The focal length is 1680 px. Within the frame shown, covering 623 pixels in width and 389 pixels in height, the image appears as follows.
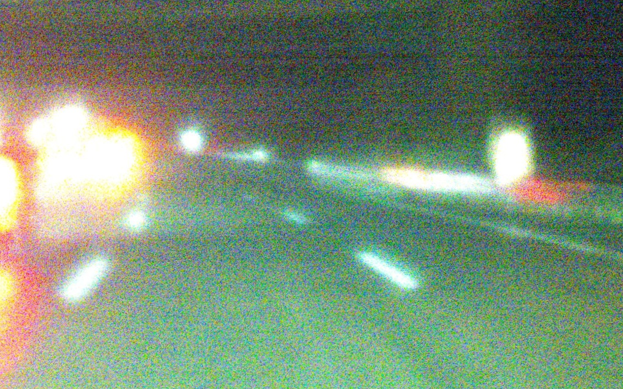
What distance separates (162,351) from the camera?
12.8 metres

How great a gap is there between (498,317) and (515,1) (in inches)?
1709

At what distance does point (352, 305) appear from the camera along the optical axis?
16.5 m

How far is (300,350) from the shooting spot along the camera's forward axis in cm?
1304

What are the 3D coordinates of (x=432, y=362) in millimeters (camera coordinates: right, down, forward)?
(876, 1214, 12208)

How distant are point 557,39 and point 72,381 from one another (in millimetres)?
47520

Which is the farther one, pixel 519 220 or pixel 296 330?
pixel 519 220

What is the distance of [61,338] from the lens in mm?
14051

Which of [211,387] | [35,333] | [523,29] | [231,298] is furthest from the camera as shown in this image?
[523,29]

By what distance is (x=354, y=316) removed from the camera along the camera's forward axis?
16.1 m

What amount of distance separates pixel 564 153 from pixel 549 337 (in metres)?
28.5

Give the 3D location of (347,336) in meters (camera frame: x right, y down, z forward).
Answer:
(0.29, 1.16, 13.76)

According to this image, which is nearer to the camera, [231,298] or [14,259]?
[231,298]

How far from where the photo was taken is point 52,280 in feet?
69.8

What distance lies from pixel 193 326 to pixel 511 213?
28.1 m

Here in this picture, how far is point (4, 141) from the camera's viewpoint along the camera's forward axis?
21.2 m

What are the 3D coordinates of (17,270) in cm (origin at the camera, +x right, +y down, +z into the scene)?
(-370, 95, 2103)

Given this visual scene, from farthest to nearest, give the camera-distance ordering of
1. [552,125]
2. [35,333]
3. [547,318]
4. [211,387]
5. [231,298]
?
[552,125], [231,298], [547,318], [35,333], [211,387]

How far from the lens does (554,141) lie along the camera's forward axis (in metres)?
41.8

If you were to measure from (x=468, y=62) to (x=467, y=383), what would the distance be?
162ft

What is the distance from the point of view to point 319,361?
1229 cm

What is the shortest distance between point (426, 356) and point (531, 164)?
99.2 feet

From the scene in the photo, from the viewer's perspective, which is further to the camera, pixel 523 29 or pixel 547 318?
pixel 523 29
